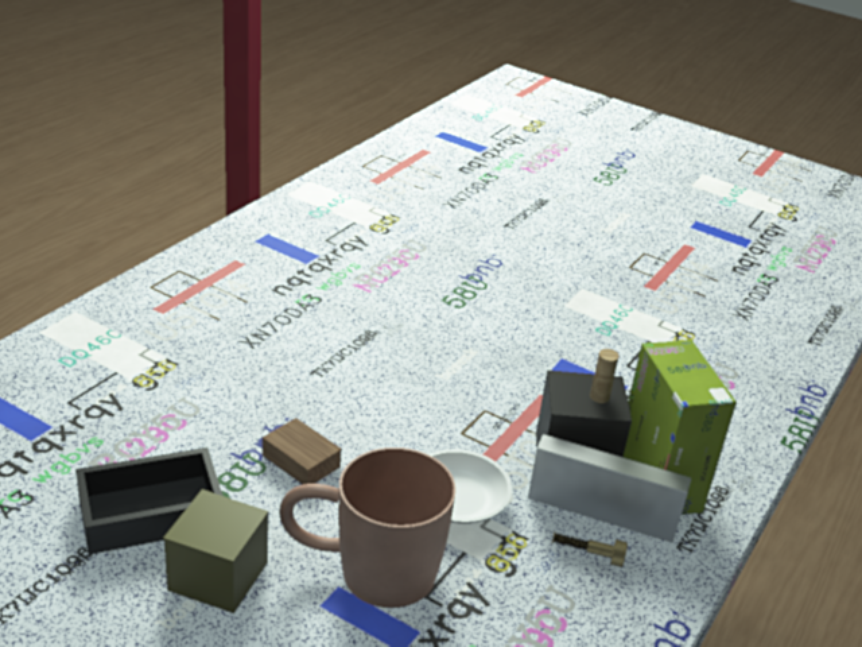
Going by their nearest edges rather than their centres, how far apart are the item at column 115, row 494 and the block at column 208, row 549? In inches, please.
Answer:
0.3
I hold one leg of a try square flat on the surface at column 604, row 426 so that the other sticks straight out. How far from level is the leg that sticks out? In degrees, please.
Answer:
1
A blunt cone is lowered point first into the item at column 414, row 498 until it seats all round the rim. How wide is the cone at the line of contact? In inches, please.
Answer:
2.9
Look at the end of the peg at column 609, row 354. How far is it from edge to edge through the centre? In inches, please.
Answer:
0.6
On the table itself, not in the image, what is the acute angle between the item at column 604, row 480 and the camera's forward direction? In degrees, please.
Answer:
73
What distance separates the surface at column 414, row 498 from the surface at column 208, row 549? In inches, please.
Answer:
5.9
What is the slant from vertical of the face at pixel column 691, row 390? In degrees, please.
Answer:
90
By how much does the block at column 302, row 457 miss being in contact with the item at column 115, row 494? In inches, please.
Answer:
1.8
